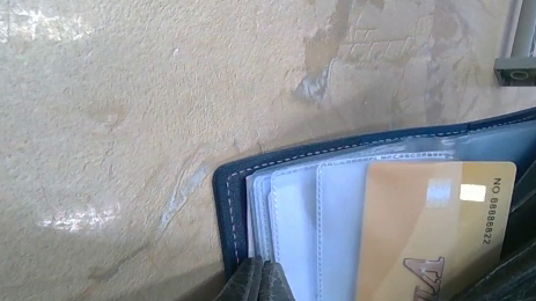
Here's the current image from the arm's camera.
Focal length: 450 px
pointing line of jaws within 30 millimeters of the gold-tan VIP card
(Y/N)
N.
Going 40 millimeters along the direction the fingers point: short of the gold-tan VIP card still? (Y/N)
N.
